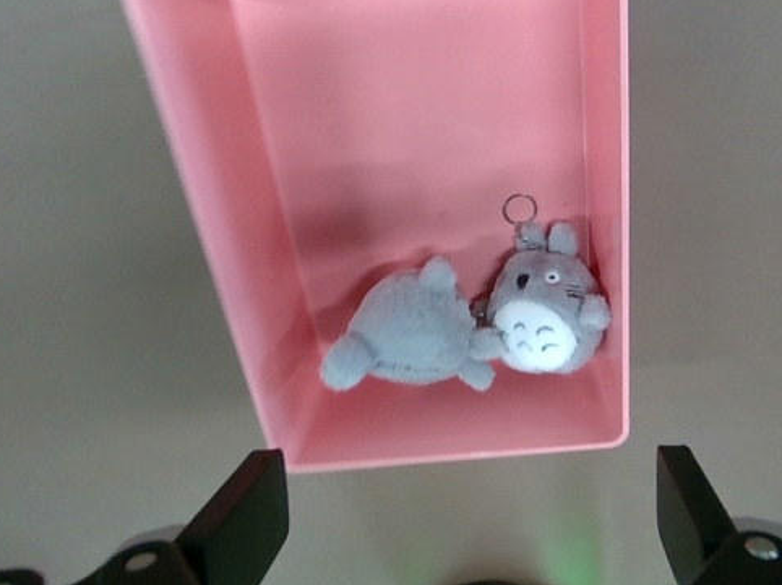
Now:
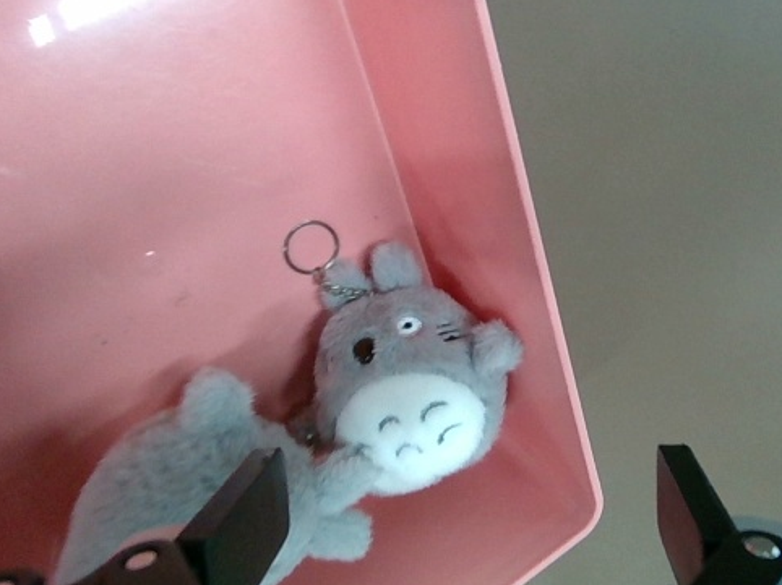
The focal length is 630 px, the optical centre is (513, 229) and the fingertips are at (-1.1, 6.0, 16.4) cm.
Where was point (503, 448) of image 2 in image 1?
[593, 377]
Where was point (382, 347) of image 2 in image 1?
[531, 283]
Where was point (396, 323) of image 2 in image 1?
[546, 273]
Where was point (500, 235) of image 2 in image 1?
[616, 245]
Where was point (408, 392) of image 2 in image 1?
[535, 314]
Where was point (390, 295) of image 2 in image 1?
[551, 255]
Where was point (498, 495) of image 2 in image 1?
[575, 401]
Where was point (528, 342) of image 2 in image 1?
[614, 317]
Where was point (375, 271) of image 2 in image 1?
[550, 237]
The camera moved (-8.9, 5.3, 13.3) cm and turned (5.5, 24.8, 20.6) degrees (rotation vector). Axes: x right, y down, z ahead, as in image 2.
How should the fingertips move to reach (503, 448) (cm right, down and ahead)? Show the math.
Same point in image 1: (593, 377)
Lens distortion: small
With the camera's turn undone = (593, 377) rotated by (-5.5, -24.8, -20.6) degrees = (381, 457)
Parallax in x = 381 - 503 = -122 px
Pixels from centre = 381 - 513 = -132 px
Depth = (focal length * move right - pixels from centre * move ahead) / parallax = (630 * (-8.9) - (-132) * 13.3) / (-122) = (-5607 - (-1755.6)) / (-122) = -3851.4 / (-122) = 31.6 cm
Right of the camera = (x - centre x) * depth / focal length = (503 - 513) * 31.6 / 630 = -0.5 cm
Down from the camera = (y - centre y) * depth / focal length = (448 - 229) * 31.6 / 630 = 11.0 cm
From the fingertips = (right, down, depth) - fingertips = (-0.5, 11.0, 31.6) - (-1.1, 6.0, 16.4) = (0.6, 5.0, 15.2) cm
Would closing now pinch that exact spot? no
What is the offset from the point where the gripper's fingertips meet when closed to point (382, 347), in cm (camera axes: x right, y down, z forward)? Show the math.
Same point in image 1: (531, 283)
Lens distortion: small
With the camera's turn undone = (531, 283) rotated by (-5.5, -24.8, -20.6) degrees = (280, 392)
Parallax in x = 280 - 382 = -102 px
Pixels from centre = 280 - 513 = -233 px
Depth = (focal length * move right - pixels from centre * move ahead) / parallax = (630 * (-8.9) - (-233) * 13.3) / (-102) = (-5607 - (-3098.9)) / (-102) = -2508.1 / (-102) = 24.6 cm
Right of the camera = (x - centre x) * depth / focal length = (382 - 513) * 24.6 / 630 = -5.1 cm
Down from the camera = (y - centre y) * depth / focal length = (347 - 229) * 24.6 / 630 = 4.6 cm
From the fingertips = (right, down, depth) - fingertips = (-5.1, 4.6, 24.6) - (-1.1, 6.0, 16.4) = (-4.0, -1.4, 8.2) cm
Would closing now pinch that exact spot? no
